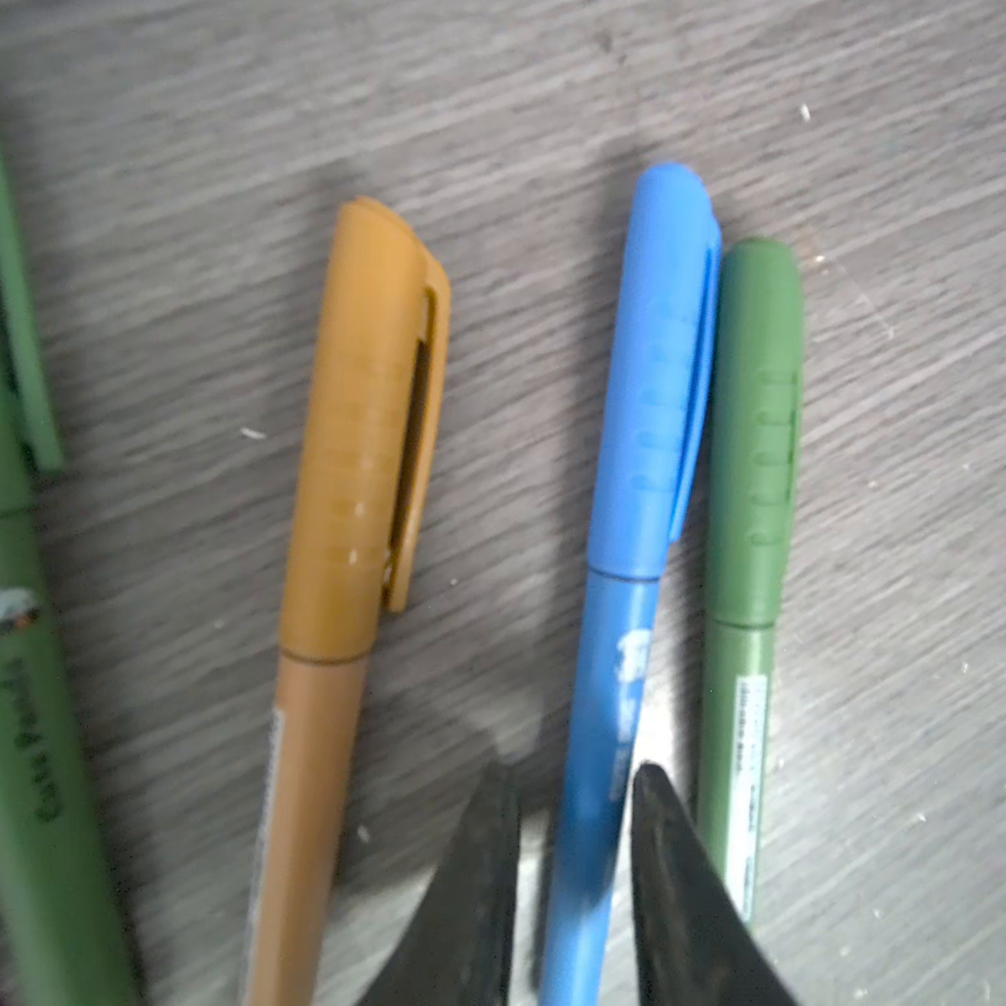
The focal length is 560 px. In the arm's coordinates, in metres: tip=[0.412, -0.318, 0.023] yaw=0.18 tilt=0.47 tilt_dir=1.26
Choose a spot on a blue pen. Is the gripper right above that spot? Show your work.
Blue pen: pixel (675, 235)
Spot straight below the gripper: (564, 805)
Error right in the image ≈ 0.016 m
Error up in the image ≈ 0.086 m
Image right, in the arm's axes = (cos(yaw), sin(yaw)) = (cos(0.18), sin(0.18)) = (0.984, 0.179)
Image up, in the arm's axes = (-sin(yaw), cos(yaw)) = (-0.179, 0.984)
Move = error right × image right + error up × image up = 0.016 × (0.984, 0.179) + 0.086 × (-0.179, 0.984) = (0.000, 0.087) m
Target = tip + move = (0.412, -0.318) + (0.000, 0.087) = (0.412, -0.231) m
Distance to move = √(0.000² + 0.087²) = 0.087 m
Lined up (within 0.02 m)? 0.087 ≥ 0.02, so no
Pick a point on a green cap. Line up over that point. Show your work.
Green cap: pixel (759, 316)
Spot straight below the gripper: (564, 805)
Error right in the image ≈ 0.030 m
Error up in the image ≈ 0.076 m
Image right, in the arm's axes = (cos(yaw), sin(yaw)) = (cos(0.18), sin(0.18)) = (0.984, 0.179)
Image up, in the arm's axes = (-sin(yaw), cos(yaw)) = (-0.179, 0.984)
Move = error right × image right + error up × image up = 0.030 × (0.984, 0.179) + 0.076 × (-0.179, 0.984) = (0.016, 0.080) m
Target = tip + move = (0.412, -0.318) + (0.016, 0.080) = (0.428, -0.238) m
Distance to move = √(0.016² + 0.080²) = 0.082 m
Lined up to begin with (within 0.02 m)? 0.082 ≥ 0.02, so no
